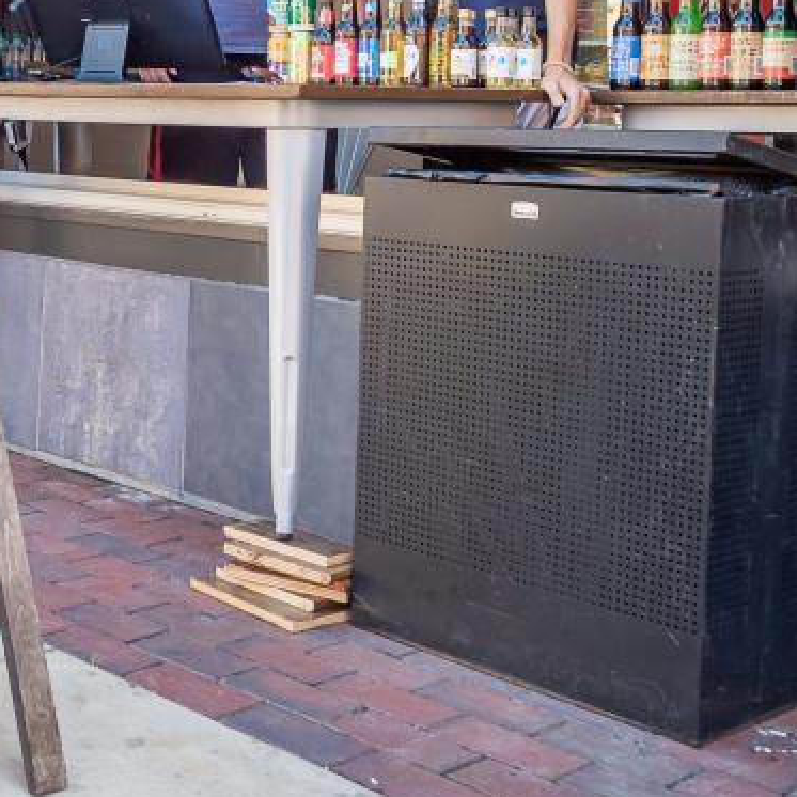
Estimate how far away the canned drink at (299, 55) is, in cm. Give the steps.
Edge pixels: (299, 25), (299, 85)
Actual size: about 13.3 cm
Size in the image = 85 - 25 = 60 px
Focal length: about 1640 px
Distance from the camera = focal length * actual size / size in the image = 1640 * 13.3 / 60 = 363.5 cm
